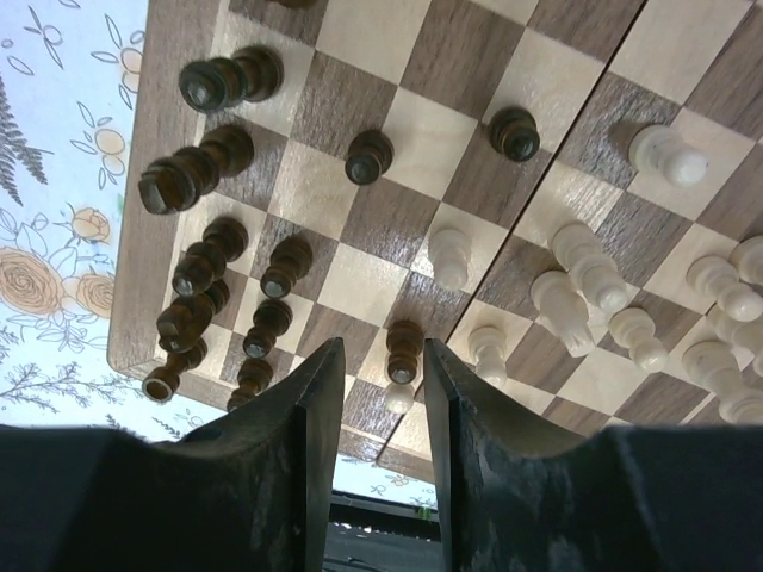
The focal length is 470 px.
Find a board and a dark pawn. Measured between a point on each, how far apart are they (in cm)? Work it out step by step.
Board: at (358, 286), depth ≈ 19.3 cm
Dark pawn: at (404, 343), depth ≈ 19.1 cm
Difference in the image plane ≈ 3.0 cm
Depth difference = 19.3 - 19.1 = 0.2 cm
Straight-line distance = √(difference in the image plane² + depth difference²) = √(3.0² + 0.2²) = 3.0 cm
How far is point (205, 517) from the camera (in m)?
0.050
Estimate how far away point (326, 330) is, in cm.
20.5
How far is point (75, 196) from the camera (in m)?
0.212
